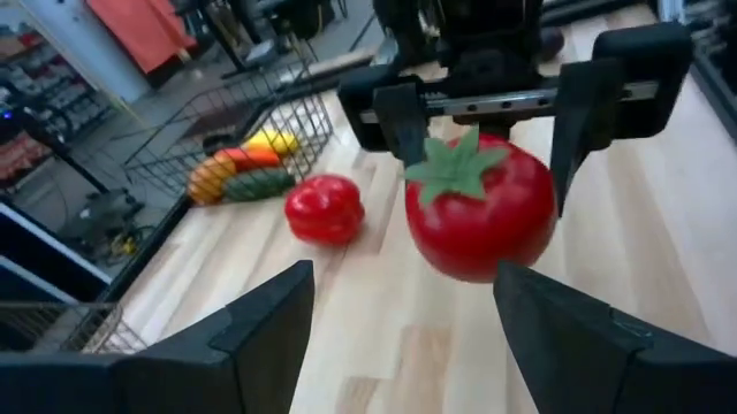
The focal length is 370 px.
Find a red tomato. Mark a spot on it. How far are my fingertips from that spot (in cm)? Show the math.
Where the fingertips would meet: at (406, 275), depth ≈ 11.0 cm
Red tomato: at (324, 208), depth ≈ 39.7 cm
Ahead = object depth − fingertip depth = 39.7 − 11.0 = 28.7 cm
Right of the fingertips ≈ -6.1 cm
Down from the fingertips ≈ -2.1 cm
Distance = √(ahead² + right² + down²) = √(28.7² + (-6.1)² + (-2.1)²) = 29.4 cm
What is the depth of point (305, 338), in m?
0.097
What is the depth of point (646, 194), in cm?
32.3
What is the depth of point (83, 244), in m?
2.836
